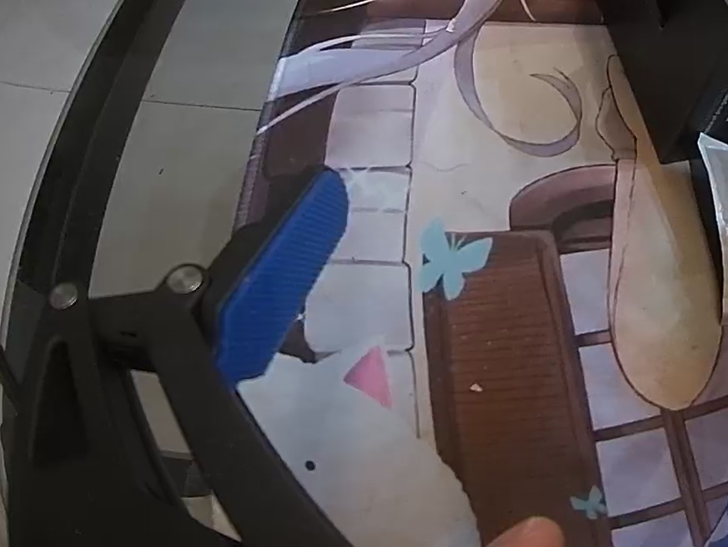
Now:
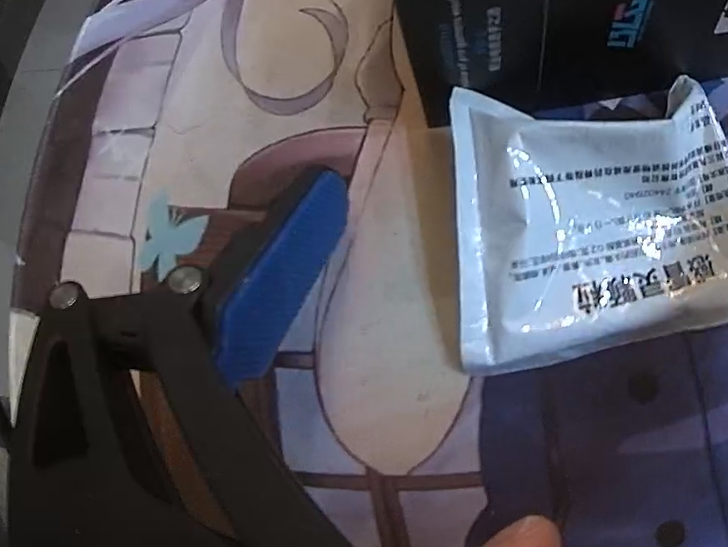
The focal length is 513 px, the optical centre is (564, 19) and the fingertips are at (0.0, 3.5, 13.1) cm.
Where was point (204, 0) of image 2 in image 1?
[429, 58]
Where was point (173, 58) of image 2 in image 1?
[412, 107]
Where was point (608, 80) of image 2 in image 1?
out of view
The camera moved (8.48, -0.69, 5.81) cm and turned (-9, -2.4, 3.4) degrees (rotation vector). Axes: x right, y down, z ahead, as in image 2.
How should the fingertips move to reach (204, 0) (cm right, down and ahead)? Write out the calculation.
Match in image 1: (429, 58)
Lens distortion: too large to triangulate
Estimated depth ≈ 15.5 cm
Right of the camera ≈ -13.2 cm
Down from the camera ≈ -0.7 cm
From the fingertips = (right, down, depth) - fingertips = (-13.2, -0.7, 15.5) - (0.0, 3.5, 13.1) = (-13.2, -4.2, 2.4) cm
Between the fingers? no
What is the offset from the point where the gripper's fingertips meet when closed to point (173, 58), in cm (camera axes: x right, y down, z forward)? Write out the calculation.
Match in image 1: (412, 107)
Lens distortion: too large to triangulate
Estimated depth ≈ 13.8 cm
Right of the camera ≈ -13.4 cm
Down from the camera ≈ 1.3 cm
From the fingertips = (right, down, depth) - fingertips = (-13.4, 1.3, 13.8) - (0.0, 3.5, 13.1) = (-13.4, -2.2, 0.7) cm
Between the fingers? no
